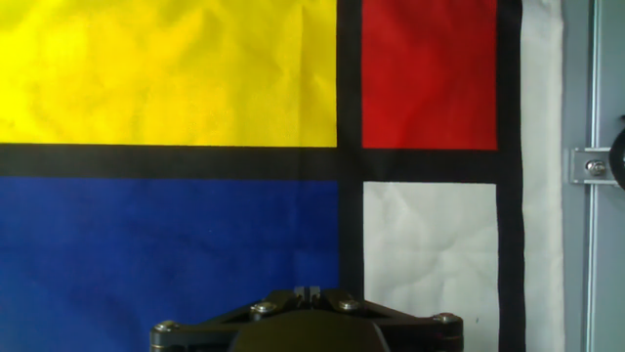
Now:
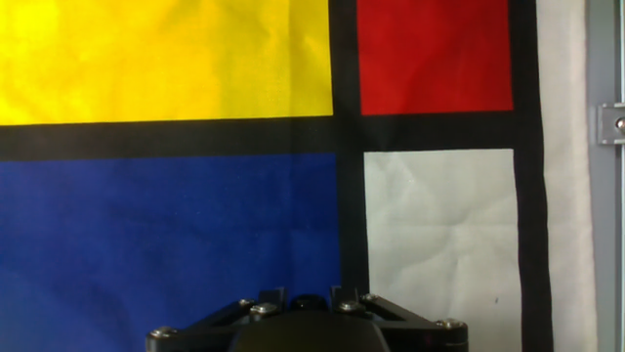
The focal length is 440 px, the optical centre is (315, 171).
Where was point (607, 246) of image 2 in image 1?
[576, 274]
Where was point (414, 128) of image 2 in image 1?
[409, 162]
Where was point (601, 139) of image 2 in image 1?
[572, 178]
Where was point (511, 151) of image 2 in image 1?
[494, 186]
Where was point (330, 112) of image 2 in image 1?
[334, 144]
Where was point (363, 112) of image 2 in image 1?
[364, 146]
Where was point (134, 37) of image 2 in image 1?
[157, 68]
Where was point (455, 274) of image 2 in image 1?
[441, 295]
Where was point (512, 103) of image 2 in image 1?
[496, 143]
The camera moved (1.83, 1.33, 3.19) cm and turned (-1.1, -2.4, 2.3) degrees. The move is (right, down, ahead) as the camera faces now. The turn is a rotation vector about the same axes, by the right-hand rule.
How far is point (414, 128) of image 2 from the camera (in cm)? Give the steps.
Same point in image 1: (409, 162)
Lens distortion: small
Without the rotation = (409, 162) rotated by (1.1, 2.4, -2.3) degrees = (428, 149)
Shift in y = 149 - 128 = 21 px
Pixels from centre = 149 - 171 = -22 px
Depth = (focal length · move down - pixels from centre · move ahead) / shift = (440 · 1.33 - (-22) · 3.19) / 21 = (585.2 - (-70.18)) / 21 = 655.38 / 21 = 31.2 cm
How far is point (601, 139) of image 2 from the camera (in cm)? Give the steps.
Same point in image 1: (572, 178)
Lens distortion: small
Without the rotation = (572, 178) rotated by (1.1, 2.4, -2.3) degrees = (597, 159)
Shift in y = 159 - 139 = 20 px
Pixels from centre = 159 - 171 = -12 px
Depth = (focal length · move down - pixels from centre · move ahead) / shift = (440 · 1.33 - (-12) · 3.19) / 20 = (585.2 - (-38.28)) / 20 = 623.48 / 20 = 31.2 cm
